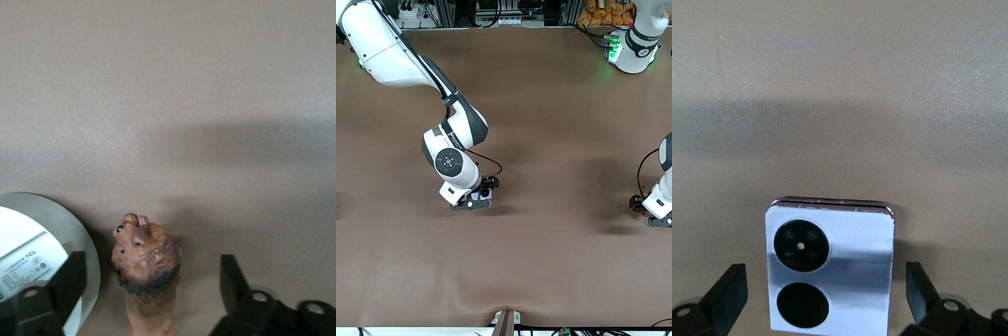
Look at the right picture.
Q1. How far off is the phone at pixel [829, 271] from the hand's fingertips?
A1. about 1.3 cm

